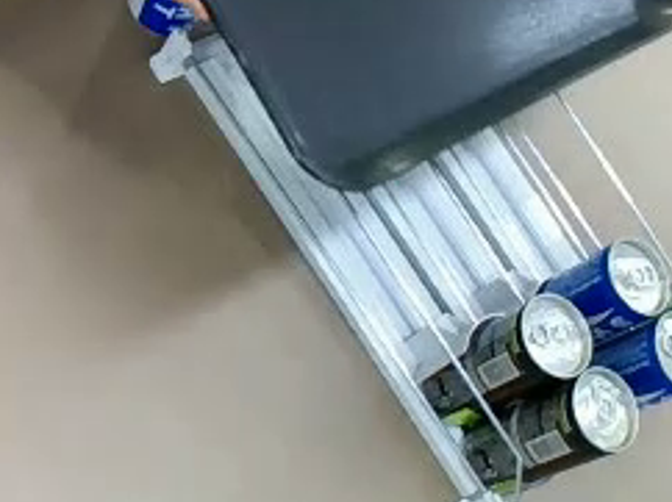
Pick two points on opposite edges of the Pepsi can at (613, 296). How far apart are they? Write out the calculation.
Physical size ≈ 4.8 cm
Edge pixels: (592, 258), (630, 325)
Apparent size = √((630 − 592)² + (325 − 258)²) = 77 px
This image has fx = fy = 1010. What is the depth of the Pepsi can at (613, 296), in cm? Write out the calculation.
Depth = focal length × physical size / apparent size = 1010 × 4.8 / 77 = 63.0 cm
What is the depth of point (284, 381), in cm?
62.8
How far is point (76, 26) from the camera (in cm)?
64.9
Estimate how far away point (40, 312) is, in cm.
57.5
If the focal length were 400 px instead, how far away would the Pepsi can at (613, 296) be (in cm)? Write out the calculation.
Depth = focal length × physical size / apparent size = 400 × 4.8 / 77 = 24.9 cm
